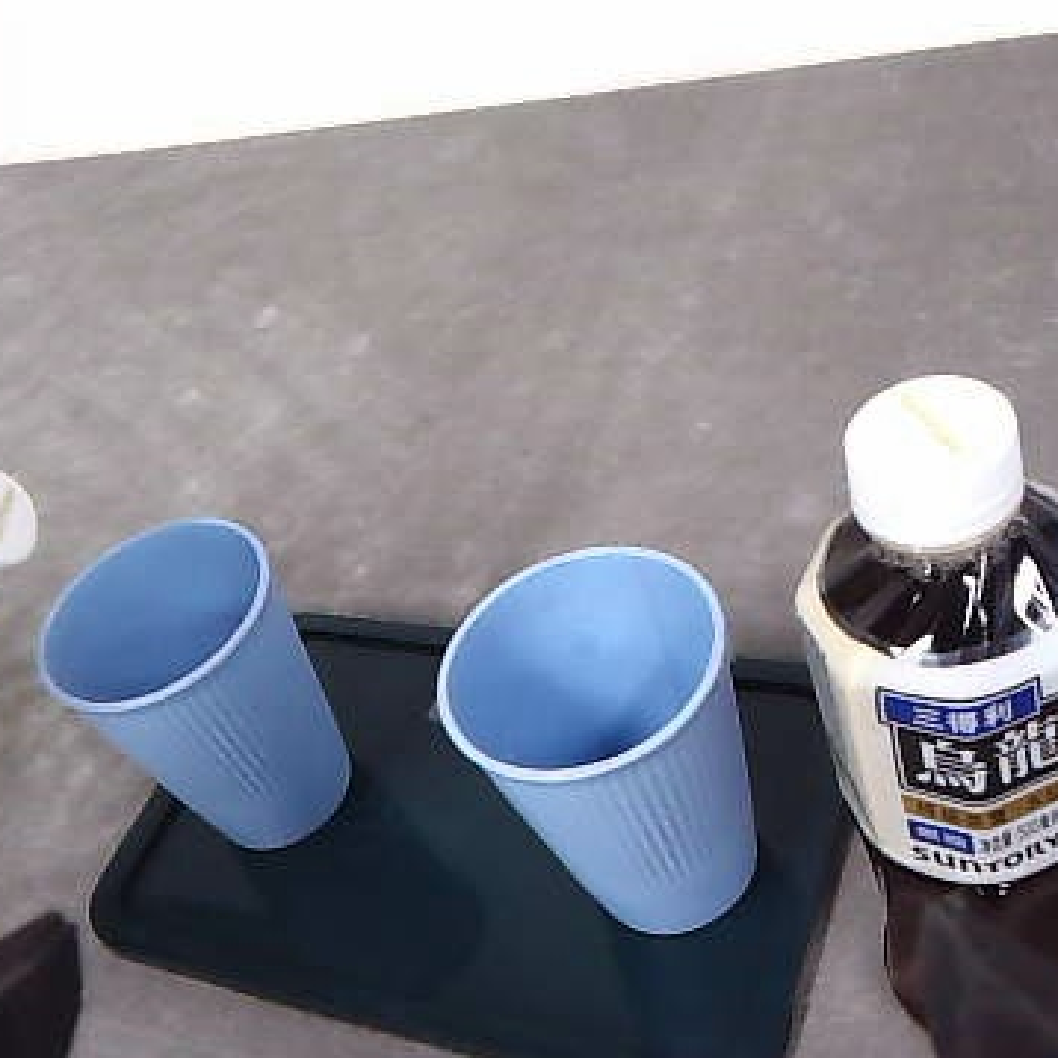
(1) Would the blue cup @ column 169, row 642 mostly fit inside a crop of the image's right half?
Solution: no
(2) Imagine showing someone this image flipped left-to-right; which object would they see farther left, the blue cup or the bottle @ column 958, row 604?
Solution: the bottle
